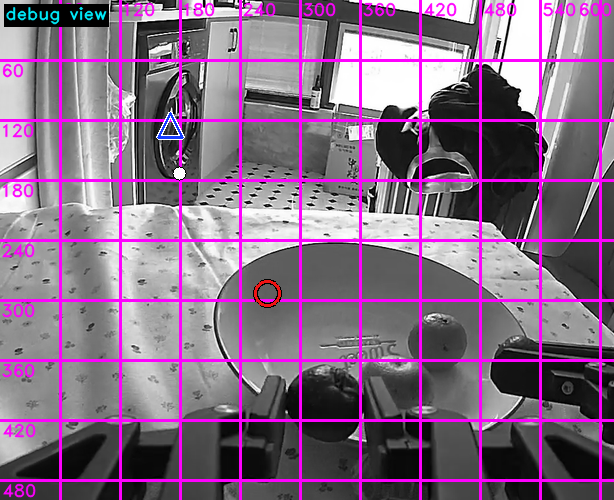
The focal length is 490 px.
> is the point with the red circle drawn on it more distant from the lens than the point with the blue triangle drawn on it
no
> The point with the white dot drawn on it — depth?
Roughly 2025 millimeters.
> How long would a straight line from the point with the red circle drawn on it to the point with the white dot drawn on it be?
Around 1790 millimeters, point to point.
